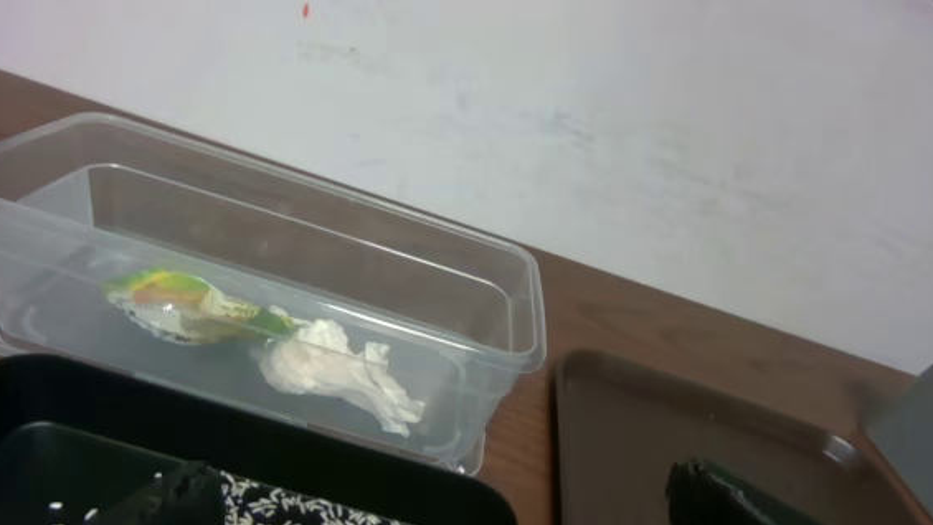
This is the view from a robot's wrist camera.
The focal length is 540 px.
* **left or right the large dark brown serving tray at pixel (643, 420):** Right.
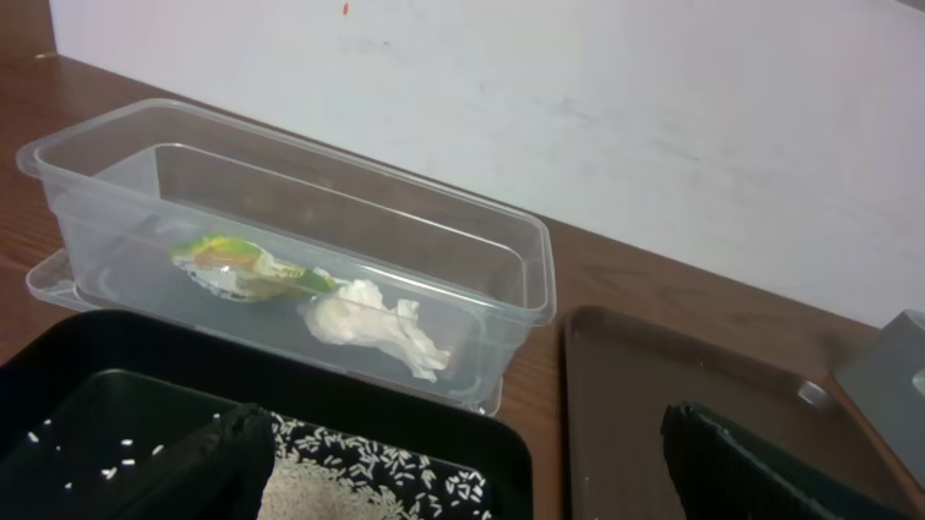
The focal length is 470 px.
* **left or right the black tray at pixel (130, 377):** Left.
